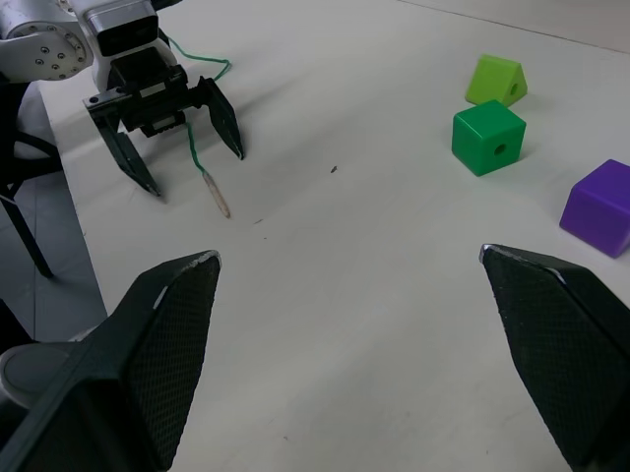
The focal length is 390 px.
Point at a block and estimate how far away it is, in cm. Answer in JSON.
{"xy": [488, 133], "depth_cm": 21.0}
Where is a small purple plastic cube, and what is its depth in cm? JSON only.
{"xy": [596, 216], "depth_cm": 17.2}
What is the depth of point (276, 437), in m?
0.155
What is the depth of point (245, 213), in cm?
24.9
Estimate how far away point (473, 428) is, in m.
0.137
